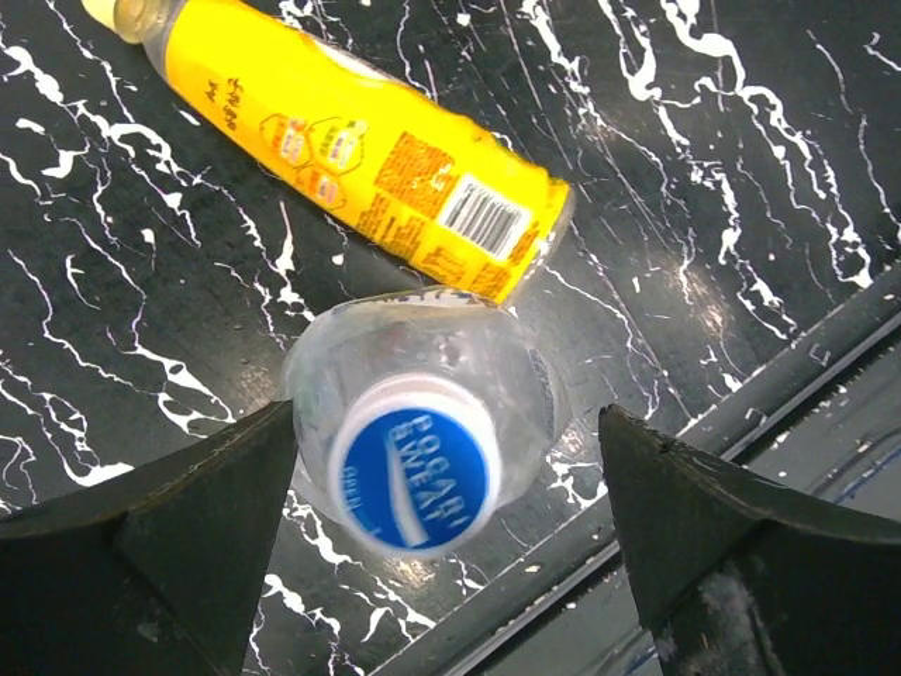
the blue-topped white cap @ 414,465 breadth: 4 centimetres.
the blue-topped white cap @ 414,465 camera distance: 11 centimetres.
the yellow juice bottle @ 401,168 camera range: 22 centimetres.
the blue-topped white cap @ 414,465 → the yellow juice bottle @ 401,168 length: 14 centimetres.
